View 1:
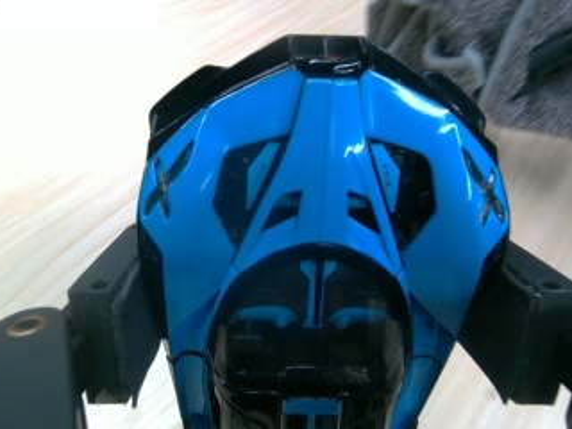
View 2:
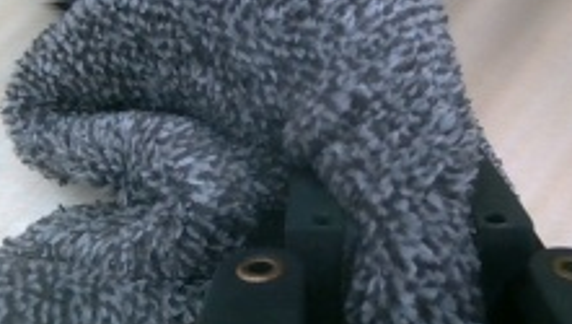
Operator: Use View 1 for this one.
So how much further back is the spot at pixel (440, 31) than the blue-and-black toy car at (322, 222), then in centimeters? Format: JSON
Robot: {"result_cm": 13.9}
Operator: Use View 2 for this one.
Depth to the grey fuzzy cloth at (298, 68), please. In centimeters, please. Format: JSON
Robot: {"result_cm": 8.3}
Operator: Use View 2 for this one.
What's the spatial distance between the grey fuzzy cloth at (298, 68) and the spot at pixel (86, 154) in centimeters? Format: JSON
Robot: {"result_cm": 3.8}
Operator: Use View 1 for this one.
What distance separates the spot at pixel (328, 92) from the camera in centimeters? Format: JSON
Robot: {"result_cm": 6.0}
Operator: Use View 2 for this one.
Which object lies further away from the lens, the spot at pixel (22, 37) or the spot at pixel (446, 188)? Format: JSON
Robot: {"result": "spot at pixel (22, 37)"}
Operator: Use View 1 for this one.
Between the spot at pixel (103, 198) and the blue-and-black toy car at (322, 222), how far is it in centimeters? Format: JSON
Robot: {"result_cm": 20.1}
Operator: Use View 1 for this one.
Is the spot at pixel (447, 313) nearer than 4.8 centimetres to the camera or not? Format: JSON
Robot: {"result": false}
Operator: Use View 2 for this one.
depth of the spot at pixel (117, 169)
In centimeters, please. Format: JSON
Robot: {"result_cm": 9.3}
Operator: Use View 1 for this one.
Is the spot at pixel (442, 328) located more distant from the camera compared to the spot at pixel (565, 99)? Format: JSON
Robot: {"result": false}
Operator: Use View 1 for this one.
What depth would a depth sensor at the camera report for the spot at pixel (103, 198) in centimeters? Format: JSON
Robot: {"result_cm": 22.7}
